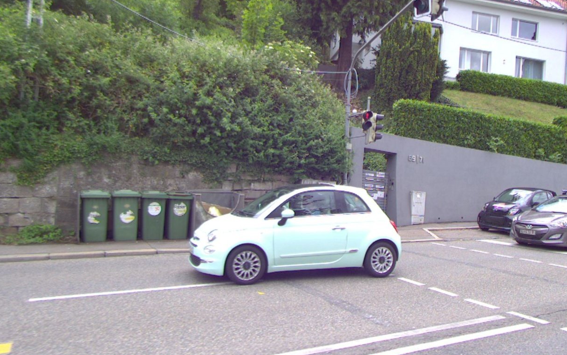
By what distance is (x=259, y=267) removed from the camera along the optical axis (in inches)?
268

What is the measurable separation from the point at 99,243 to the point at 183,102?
155 inches

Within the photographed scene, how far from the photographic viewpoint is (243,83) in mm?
12297

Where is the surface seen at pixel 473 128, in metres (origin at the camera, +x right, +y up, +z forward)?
(8.00, 2.00, 18.87)

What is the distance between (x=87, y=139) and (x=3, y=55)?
2199 mm

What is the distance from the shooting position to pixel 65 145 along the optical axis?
10.3m

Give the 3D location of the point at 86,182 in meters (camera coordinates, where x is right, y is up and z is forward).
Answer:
(-4.36, -0.11, 10.53)

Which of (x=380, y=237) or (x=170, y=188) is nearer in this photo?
(x=380, y=237)

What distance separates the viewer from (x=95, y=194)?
982 cm

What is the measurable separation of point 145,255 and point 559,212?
10381 mm

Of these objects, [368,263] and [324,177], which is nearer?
[368,263]

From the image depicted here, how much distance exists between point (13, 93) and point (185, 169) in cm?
401

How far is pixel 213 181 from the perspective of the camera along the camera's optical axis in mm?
11804

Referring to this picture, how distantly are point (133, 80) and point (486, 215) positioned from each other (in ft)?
38.4

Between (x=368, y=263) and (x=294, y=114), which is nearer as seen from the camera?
(x=368, y=263)

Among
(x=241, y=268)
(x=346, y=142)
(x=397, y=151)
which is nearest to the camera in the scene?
(x=241, y=268)

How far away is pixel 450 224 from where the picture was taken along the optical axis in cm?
1554

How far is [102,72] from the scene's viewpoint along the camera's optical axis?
11382 millimetres

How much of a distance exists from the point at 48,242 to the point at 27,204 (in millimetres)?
1253

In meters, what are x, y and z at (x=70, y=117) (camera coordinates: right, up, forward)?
(-4.71, 1.26, 10.54)

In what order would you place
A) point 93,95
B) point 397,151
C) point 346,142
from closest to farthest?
point 93,95 < point 346,142 < point 397,151

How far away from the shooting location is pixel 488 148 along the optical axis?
61.9ft

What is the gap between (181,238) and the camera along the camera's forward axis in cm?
1044
